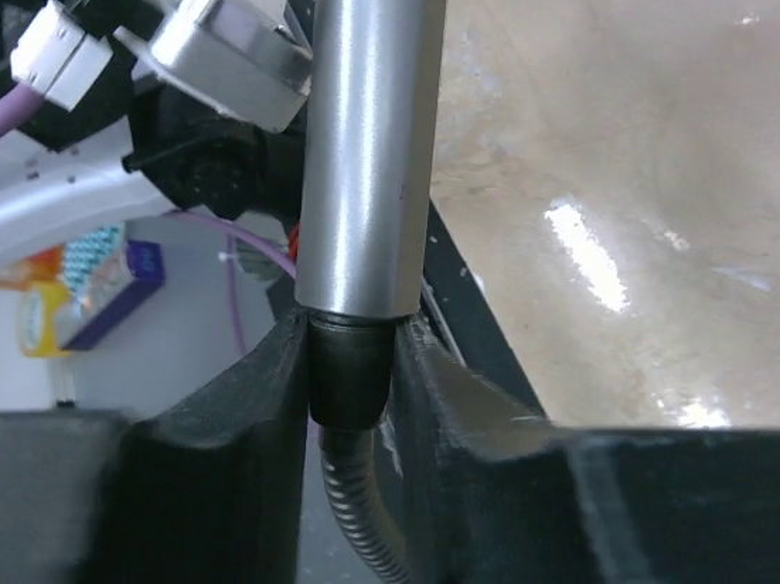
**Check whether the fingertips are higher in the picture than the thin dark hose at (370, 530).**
yes

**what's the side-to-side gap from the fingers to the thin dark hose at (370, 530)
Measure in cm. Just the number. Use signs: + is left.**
-0.4

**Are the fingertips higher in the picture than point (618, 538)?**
yes

